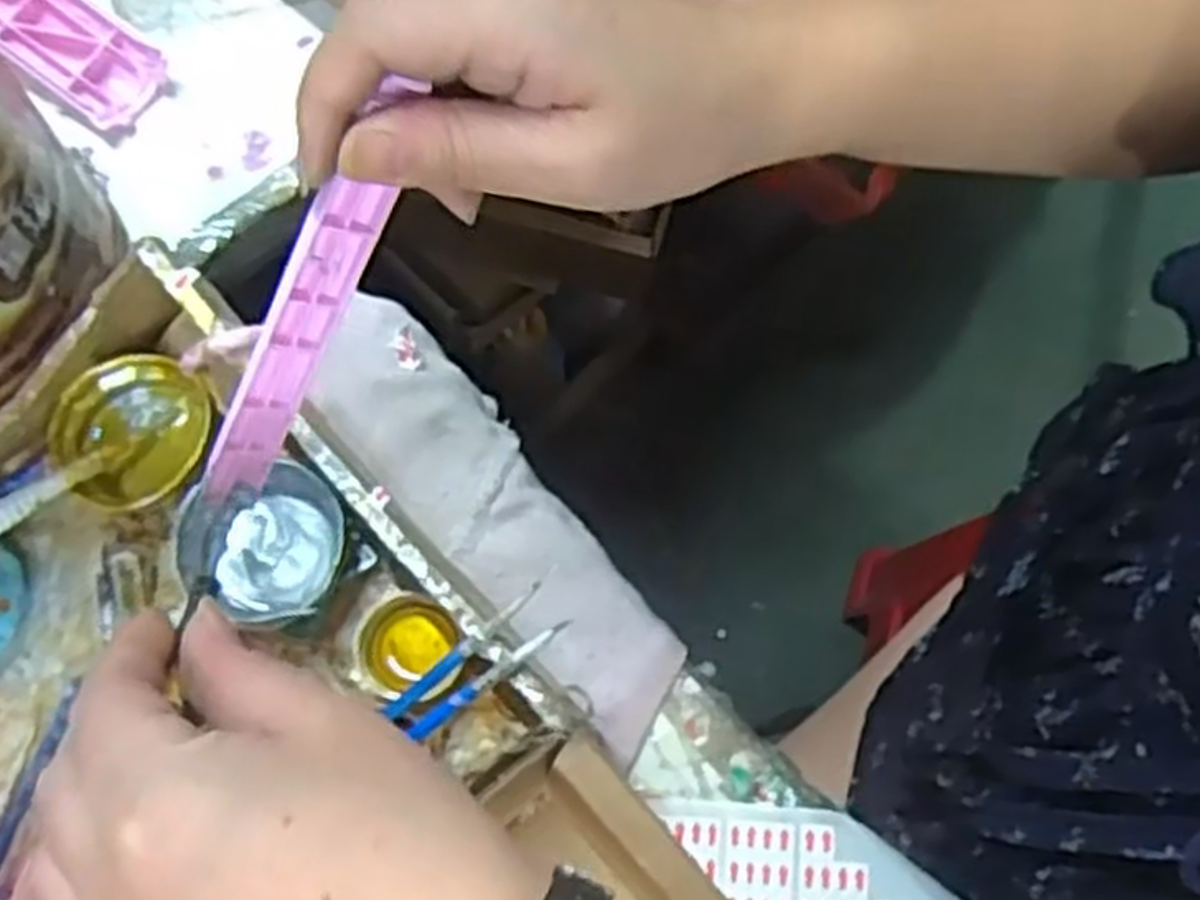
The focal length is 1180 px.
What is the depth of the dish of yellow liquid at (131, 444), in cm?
37.4
